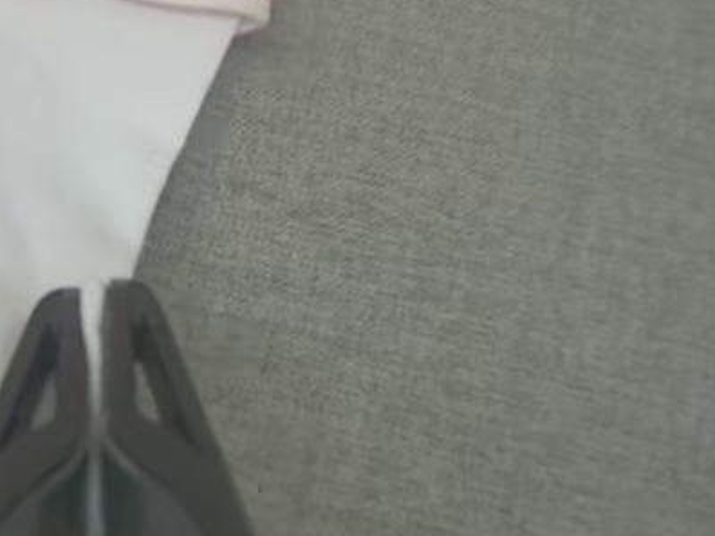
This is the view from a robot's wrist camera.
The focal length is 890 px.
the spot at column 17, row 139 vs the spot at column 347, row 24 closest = the spot at column 17, row 139
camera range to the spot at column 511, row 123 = 14.7 centimetres
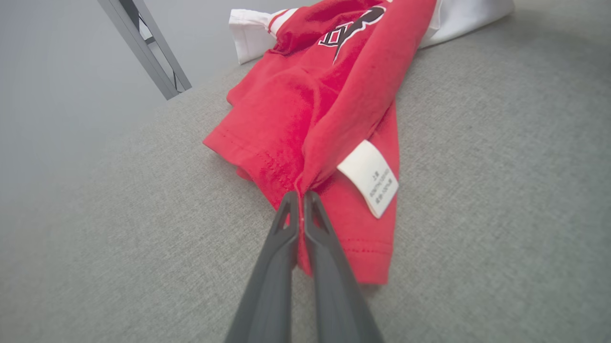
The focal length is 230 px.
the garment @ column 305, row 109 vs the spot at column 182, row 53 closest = the garment @ column 305, row 109
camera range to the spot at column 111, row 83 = 47.5 centimetres
